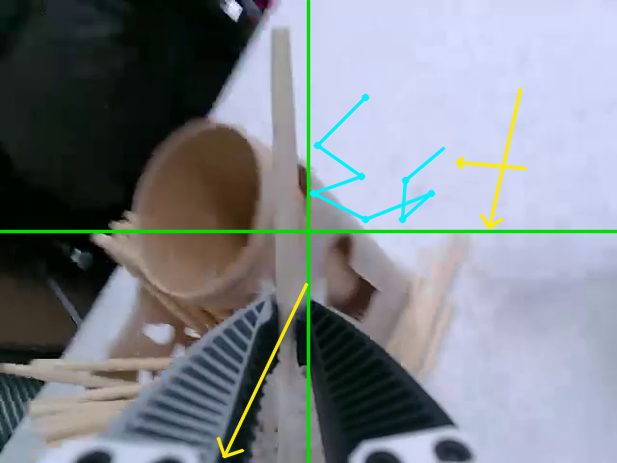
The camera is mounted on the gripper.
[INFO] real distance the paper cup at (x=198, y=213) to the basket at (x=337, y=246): 7.1 cm
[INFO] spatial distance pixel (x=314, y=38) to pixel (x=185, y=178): 32.8 cm
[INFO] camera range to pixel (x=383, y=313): 28.8 cm
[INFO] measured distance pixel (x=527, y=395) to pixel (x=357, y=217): 17.8 cm
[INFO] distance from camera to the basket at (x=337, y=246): 21.8 cm
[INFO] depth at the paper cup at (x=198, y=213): 21.6 cm
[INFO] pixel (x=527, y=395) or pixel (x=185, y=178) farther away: pixel (x=527, y=395)
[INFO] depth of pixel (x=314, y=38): 47.0 cm
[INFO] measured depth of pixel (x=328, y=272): 22.1 cm
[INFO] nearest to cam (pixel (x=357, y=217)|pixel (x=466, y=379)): pixel (x=466, y=379)
